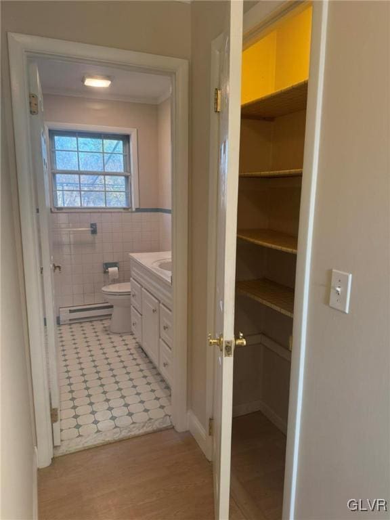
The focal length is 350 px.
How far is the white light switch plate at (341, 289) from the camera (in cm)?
104.7
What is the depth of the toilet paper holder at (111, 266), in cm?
428.9
